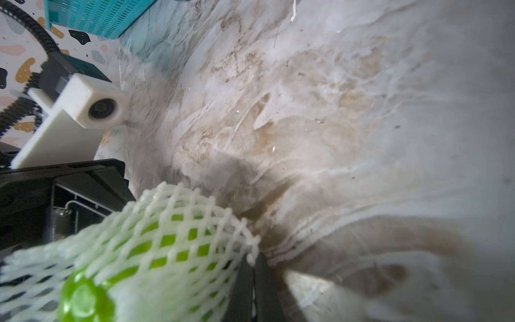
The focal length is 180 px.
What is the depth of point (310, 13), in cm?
9.4
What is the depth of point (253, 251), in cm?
9.2
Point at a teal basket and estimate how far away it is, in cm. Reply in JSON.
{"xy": [104, 18], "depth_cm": 31.4}
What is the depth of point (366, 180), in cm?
7.0
